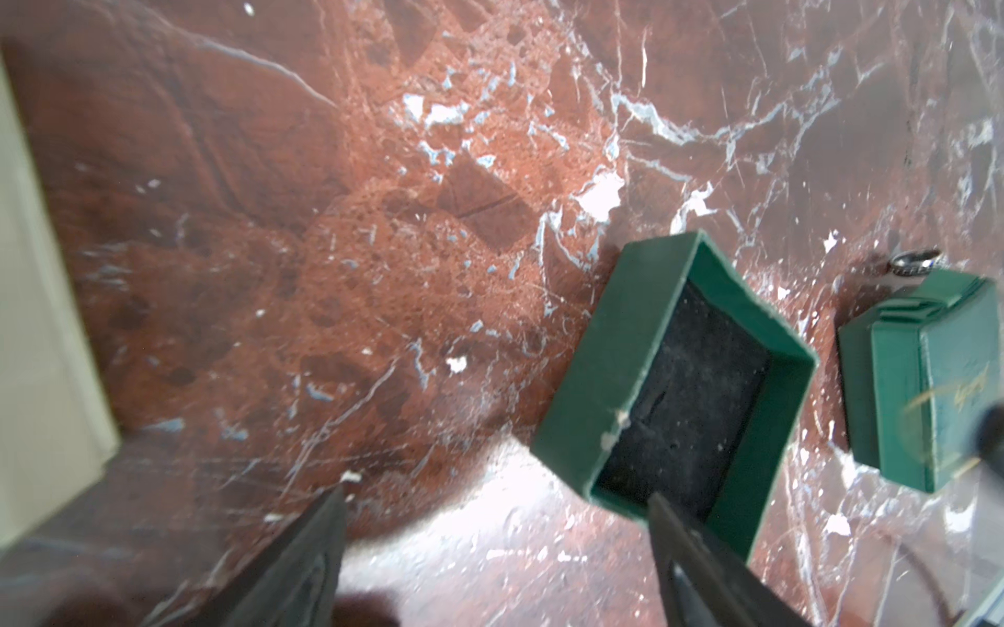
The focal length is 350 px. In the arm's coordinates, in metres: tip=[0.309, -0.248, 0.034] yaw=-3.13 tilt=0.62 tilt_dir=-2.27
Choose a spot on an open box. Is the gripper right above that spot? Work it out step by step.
Open box: at (674, 380)
Where the gripper would land: (472, 475)
Offset right in the picture ≈ 0.068 m
Offset up in the picture ≈ 0.027 m
Picture right, in the arm's axes = (cos(yaw), sin(yaw)) = (cos(-3.13), sin(-3.13)) = (-1.000, -0.012)
Picture up, in the arm's axes = (-sin(yaw), cos(yaw)) = (0.012, -1.000)
Move = offset right · picture right + offset up · picture up = 0.068 · (-1.000, -0.012) + 0.027 · (0.012, -1.000) = (-0.068, -0.028) m
New position = tip + move = (0.309, -0.248) + (-0.068, -0.028) = (0.241, -0.276) m
Length of the move = √((-0.068)² + (-0.028)²) = 0.074 m
Lined up (within 0.02 m)? 0.074 ≥ 0.02, so no
